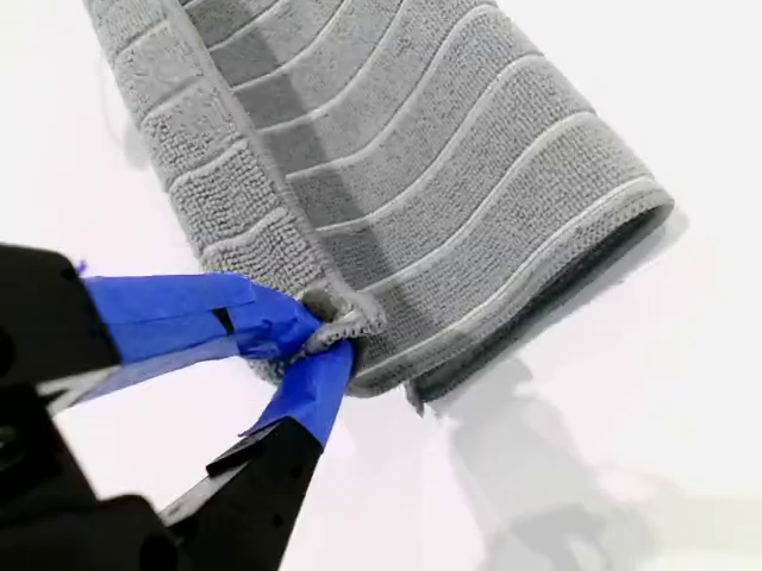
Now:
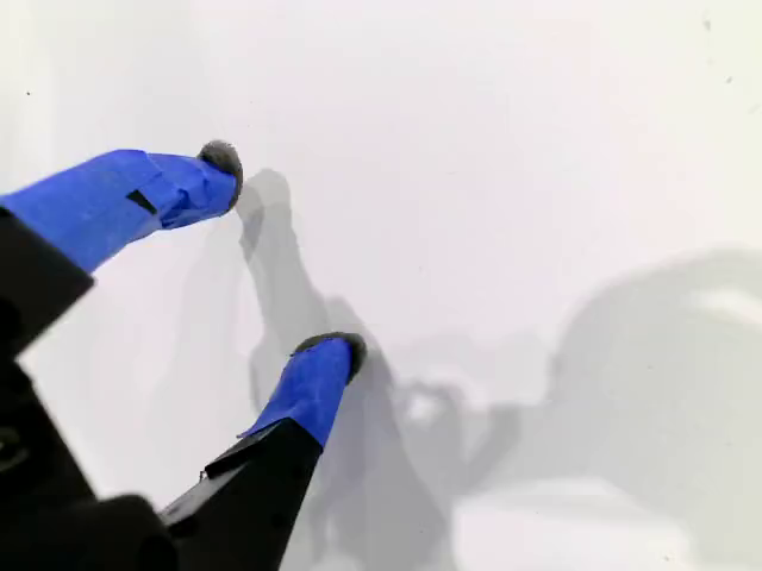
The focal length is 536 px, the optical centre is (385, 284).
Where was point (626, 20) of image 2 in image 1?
out of view
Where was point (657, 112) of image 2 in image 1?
out of view
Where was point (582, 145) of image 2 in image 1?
out of view
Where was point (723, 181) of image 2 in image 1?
out of view
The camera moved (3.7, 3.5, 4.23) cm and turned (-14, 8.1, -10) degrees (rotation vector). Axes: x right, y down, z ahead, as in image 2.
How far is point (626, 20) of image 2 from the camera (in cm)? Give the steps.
Same point in image 1: out of view, so can't triangulate
Estimated depth ≈ 11.0 cm
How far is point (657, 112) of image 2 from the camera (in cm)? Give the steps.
Same point in image 1: out of view, so can't triangulate
Estimated depth ≈ 11.1 cm
